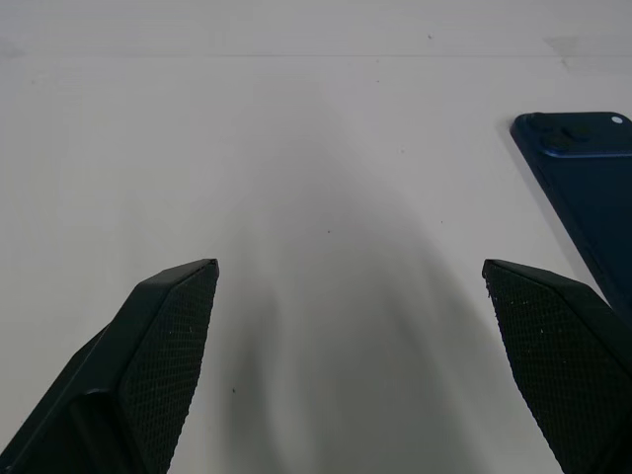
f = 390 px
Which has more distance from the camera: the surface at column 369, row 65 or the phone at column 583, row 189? the surface at column 369, row 65
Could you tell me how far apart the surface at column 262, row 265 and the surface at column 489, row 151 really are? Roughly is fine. 14 centimetres
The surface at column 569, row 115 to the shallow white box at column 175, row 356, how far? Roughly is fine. can't see any shallow white box
